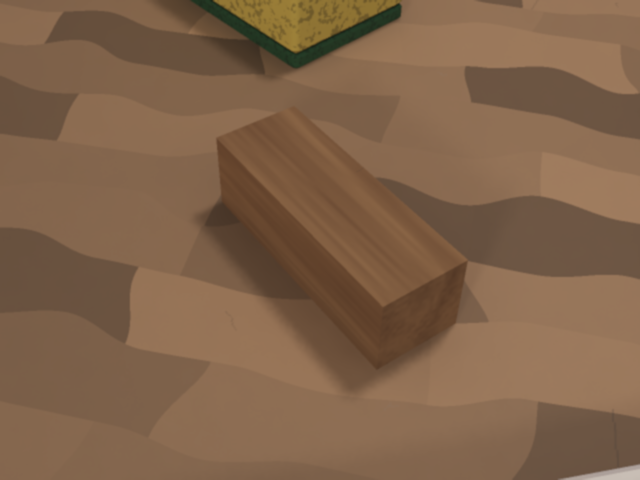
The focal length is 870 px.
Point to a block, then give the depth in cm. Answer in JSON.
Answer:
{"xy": [341, 235], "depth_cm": 22.3}

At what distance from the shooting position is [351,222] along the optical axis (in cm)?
22.7

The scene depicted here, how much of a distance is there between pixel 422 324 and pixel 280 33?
13.7 cm

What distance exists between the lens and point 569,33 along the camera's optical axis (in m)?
0.339

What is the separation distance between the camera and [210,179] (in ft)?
0.903

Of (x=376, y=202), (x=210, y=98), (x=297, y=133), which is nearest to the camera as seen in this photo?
(x=376, y=202)

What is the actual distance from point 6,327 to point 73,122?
0.292ft

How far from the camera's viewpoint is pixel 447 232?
10.24 inches

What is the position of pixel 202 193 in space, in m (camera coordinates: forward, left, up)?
(0.271, 0.036, 0.014)

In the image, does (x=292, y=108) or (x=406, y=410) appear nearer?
(x=406, y=410)

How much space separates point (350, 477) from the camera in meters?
0.202

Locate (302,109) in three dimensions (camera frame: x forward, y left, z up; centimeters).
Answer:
(30.2, 0.6, 4.5)

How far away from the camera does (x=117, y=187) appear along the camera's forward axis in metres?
0.272

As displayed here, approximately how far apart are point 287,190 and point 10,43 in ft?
0.508

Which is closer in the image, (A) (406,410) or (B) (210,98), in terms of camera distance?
(A) (406,410)

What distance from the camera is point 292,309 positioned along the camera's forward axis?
238 mm

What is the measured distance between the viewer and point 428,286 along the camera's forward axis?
0.214 meters
